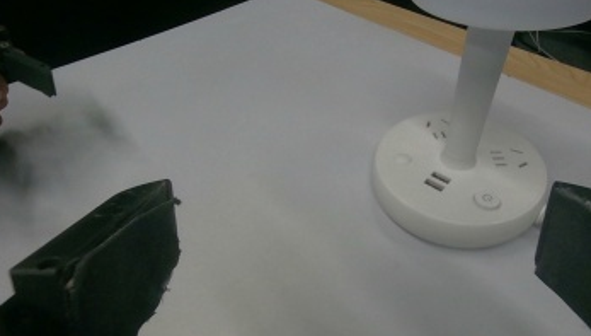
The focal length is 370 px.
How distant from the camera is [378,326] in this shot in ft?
0.682

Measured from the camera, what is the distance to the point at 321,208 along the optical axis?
0.275m

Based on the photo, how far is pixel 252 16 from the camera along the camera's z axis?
1.786 ft

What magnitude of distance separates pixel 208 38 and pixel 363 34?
20.6 centimetres

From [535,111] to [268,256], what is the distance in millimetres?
273

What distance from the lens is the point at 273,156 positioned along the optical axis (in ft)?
1.061

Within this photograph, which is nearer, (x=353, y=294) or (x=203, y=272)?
(x=353, y=294)

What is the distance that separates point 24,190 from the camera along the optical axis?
329 millimetres

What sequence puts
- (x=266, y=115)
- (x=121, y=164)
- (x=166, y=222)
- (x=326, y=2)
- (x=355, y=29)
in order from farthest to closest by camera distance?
(x=326, y=2)
(x=355, y=29)
(x=266, y=115)
(x=121, y=164)
(x=166, y=222)

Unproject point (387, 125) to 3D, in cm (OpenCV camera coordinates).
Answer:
(8.5, -3.9, 33.6)

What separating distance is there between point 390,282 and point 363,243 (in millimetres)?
33

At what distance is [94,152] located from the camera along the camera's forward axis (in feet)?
1.167

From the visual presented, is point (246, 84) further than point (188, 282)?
Yes

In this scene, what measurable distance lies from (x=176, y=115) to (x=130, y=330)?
1.110ft

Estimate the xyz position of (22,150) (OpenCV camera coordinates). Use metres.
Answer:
(-0.260, -0.016, 0.369)

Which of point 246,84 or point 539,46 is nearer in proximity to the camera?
point 246,84

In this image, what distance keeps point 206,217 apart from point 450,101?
0.813ft

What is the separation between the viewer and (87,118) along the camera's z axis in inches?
15.64

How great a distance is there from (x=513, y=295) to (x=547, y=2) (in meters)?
0.160

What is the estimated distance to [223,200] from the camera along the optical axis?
0.293 m

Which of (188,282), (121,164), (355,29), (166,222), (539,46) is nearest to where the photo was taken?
(166,222)

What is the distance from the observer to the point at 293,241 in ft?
0.844

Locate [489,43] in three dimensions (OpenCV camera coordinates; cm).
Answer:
(10.2, -6.5, 18.8)
